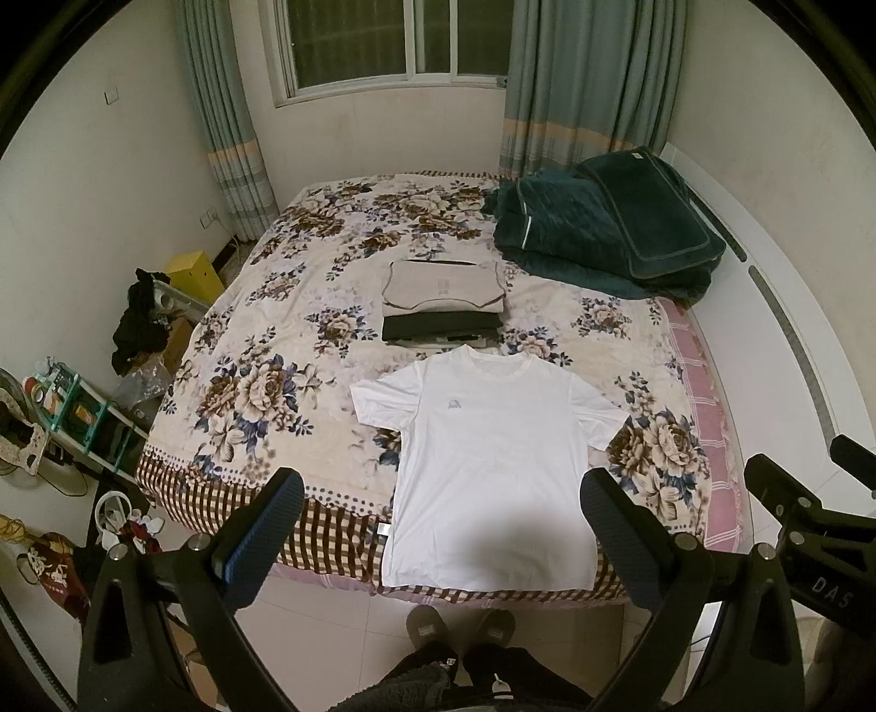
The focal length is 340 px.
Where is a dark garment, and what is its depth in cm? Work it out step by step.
Location: (424, 325)
Edges: (383, 327), (501, 323)
Size in pixels = √((501 - 383)² + (327 - 323)²) = 118 px
True size ≈ 31.4 cm
Depth = focal length × true size / size in pixels = 340 × 31.4 / 118 = 90.5 cm
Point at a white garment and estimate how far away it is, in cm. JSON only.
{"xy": [497, 434], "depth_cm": 78.0}
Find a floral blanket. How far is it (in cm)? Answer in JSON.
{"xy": [257, 398], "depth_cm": 83.1}
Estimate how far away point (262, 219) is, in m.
1.969
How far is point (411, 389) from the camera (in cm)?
83.8
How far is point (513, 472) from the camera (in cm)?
72.7
